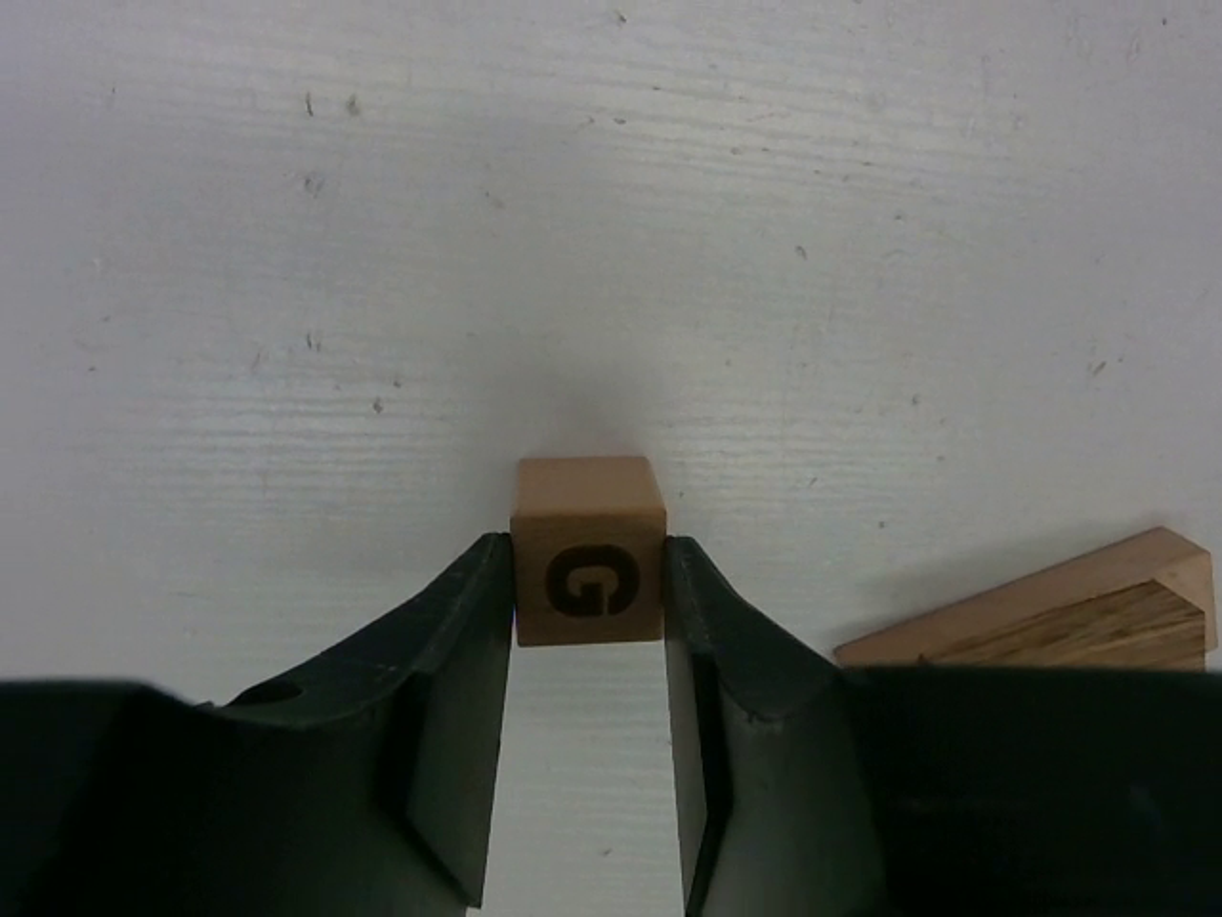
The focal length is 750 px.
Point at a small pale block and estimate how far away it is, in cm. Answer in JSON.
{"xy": [587, 526], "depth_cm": 14.3}
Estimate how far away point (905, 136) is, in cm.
15.0
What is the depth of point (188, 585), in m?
0.17
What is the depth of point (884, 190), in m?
0.15
